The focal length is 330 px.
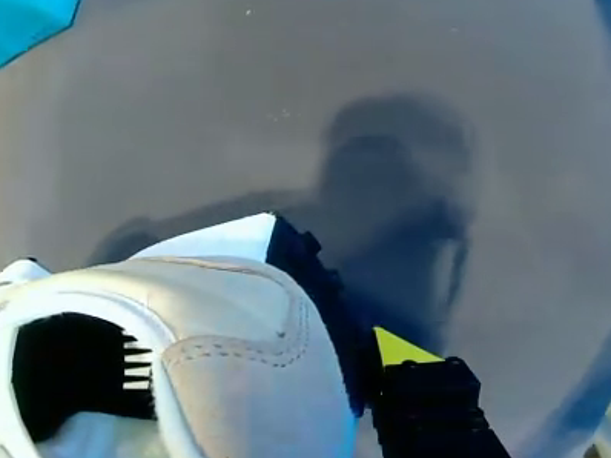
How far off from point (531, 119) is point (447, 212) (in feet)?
0.339

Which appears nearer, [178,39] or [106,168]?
[178,39]

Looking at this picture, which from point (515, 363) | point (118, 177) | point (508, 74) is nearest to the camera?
point (508, 74)

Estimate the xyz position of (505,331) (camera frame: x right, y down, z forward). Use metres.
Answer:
(0.160, 0.087, 0.219)

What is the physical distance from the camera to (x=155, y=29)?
9.25 inches

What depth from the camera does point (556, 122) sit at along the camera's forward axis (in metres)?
0.189

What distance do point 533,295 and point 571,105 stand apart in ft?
0.534

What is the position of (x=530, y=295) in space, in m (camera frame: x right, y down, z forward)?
(0.178, 0.058, 0.212)

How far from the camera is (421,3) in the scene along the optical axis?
19.6 cm

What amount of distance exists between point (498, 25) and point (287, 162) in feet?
0.667

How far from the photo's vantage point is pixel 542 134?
19.4 cm

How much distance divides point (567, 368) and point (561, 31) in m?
0.312

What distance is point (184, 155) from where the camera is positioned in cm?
24.3

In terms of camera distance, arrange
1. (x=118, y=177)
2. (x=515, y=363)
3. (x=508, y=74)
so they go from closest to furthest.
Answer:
(x=508, y=74) < (x=515, y=363) < (x=118, y=177)

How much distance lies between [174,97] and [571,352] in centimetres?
42.1

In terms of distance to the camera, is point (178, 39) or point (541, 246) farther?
point (178, 39)

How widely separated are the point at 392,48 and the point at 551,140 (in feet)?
0.478

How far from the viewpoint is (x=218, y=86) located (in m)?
0.231

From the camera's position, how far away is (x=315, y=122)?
0.731 feet

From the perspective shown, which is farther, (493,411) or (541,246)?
(493,411)

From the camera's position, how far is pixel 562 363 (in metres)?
0.213

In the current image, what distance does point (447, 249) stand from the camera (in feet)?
0.718

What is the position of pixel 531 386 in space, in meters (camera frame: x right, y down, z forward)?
(0.202, 0.152, 0.220)
